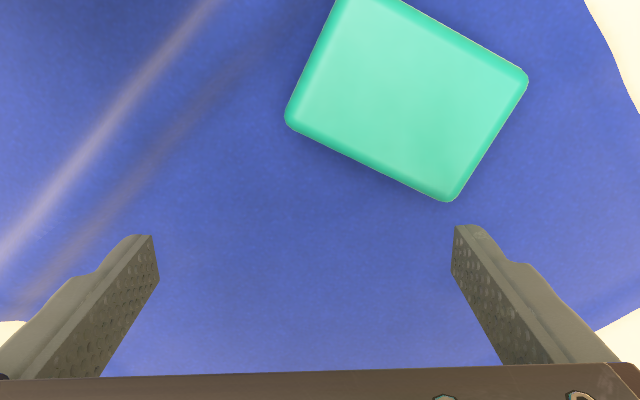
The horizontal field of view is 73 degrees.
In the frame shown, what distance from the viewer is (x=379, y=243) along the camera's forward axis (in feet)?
0.768

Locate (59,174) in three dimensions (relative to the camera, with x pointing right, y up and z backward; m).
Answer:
(-0.130, 0.013, -0.215)

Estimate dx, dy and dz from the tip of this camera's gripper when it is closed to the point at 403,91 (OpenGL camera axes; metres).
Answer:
(0.037, 0.061, 0.001)

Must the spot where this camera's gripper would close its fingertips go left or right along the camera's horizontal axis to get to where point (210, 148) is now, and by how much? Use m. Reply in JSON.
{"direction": "left", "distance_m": 0.049}

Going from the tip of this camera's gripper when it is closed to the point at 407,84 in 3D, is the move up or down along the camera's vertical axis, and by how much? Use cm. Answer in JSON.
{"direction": "up", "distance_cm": 6.3}

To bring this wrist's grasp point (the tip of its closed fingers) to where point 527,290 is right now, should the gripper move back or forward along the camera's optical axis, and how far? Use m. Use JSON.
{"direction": "back", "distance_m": 0.046}

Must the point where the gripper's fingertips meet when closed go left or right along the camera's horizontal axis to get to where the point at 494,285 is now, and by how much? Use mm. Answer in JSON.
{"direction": "right", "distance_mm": 56}

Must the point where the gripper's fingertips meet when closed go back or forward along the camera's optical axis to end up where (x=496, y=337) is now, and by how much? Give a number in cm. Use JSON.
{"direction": "back", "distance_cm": 4.0}

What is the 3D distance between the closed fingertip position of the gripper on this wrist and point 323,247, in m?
0.073

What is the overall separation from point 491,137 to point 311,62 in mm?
75

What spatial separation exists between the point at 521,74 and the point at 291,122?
88mm

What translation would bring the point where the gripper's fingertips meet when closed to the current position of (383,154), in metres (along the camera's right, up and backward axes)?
(0.031, 0.038, -0.007)

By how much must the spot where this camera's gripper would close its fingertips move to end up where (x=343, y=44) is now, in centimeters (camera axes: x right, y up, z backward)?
(1.4, 7.6, 0.7)

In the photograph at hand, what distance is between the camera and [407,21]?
0.503 ft

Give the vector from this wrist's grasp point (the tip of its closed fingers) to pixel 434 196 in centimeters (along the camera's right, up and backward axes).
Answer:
(5.3, 2.1, -1.6)

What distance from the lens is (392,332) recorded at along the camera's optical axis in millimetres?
254

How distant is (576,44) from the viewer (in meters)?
0.197

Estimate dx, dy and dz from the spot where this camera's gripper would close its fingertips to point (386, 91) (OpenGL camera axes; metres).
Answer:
(0.031, 0.061, 0.001)

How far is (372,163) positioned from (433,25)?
0.180 feet

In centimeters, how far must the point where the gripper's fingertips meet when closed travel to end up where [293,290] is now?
8.7
